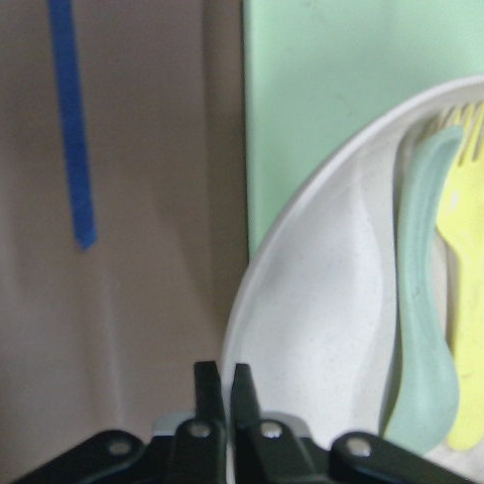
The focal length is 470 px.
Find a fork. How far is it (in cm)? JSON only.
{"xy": [461, 221], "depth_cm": 19.0}
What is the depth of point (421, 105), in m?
0.163
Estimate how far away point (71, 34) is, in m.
0.195
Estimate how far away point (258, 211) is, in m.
0.235
